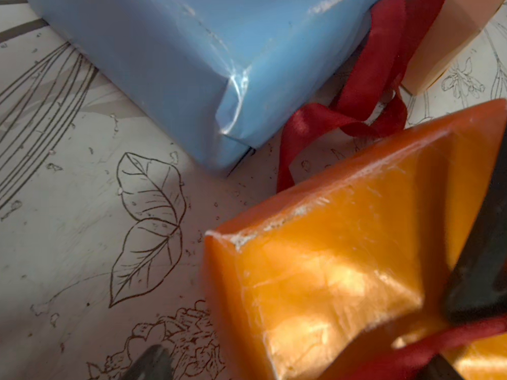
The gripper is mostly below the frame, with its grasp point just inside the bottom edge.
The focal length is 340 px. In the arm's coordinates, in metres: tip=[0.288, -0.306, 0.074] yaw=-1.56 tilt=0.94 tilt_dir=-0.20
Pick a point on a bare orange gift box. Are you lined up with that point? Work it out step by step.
Bare orange gift box: at (327, 268)
Where the gripper would land if it went straight down: (292, 366)
Offset right in the picture ≈ 0.006 m
Offset up in the picture ≈ 0.023 m
Picture right, in the arm's axes = (cos(yaw), sin(yaw)) = (cos(-1.56), sin(-1.56)) = (0.011, -1.000)
Picture up, in the arm's axes = (-sin(yaw), cos(yaw)) = (1.000, 0.011)
Move = offset right × picture right + offset up × picture up = 0.006 × (0.011, -1.000) + 0.023 × (1.000, 0.011) = (0.023, -0.006) m
New position = tip + move = (0.288, -0.306) + (0.023, -0.006) = (0.311, -0.312) m
Distance to move = √(0.023² + (-0.006)²) = 0.024 m
Lined up (within 0.02 m)? 0.024 ≥ 0.02, so no
